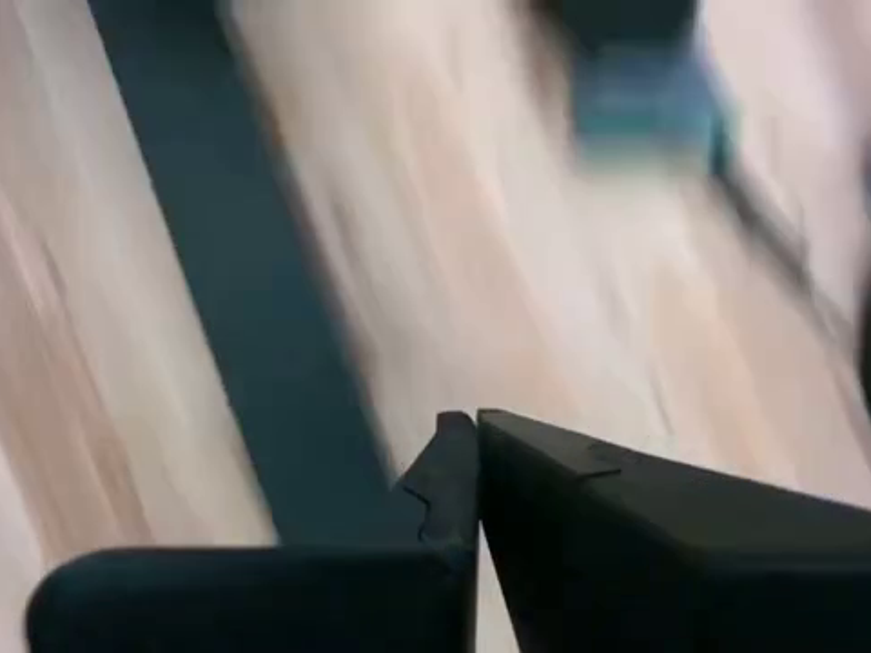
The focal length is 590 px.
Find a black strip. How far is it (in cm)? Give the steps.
Position in the image: (294, 396)
Edges: (190, 285), (301, 246)
Apparent span = sqrt((301 - 190)**2 + (285 - 246)**2) = 118 px
Actual span ~ 5.8 cm
Distance from the camera = focal length * actual span / apparent span = 590 * 5.8 / 118 = 29.0 cm
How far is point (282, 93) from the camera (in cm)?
29.8
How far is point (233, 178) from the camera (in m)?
0.295
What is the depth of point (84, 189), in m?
0.293
